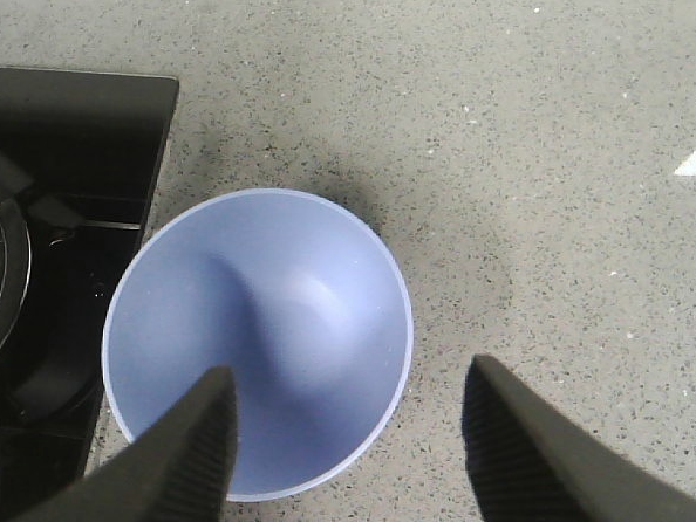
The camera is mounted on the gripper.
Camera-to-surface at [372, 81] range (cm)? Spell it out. forty centimetres
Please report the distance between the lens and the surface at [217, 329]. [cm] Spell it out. thirty-four centimetres
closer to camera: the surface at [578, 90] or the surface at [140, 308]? the surface at [140, 308]
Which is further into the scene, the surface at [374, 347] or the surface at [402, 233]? the surface at [402, 233]
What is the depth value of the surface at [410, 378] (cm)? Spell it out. thirty-three centimetres
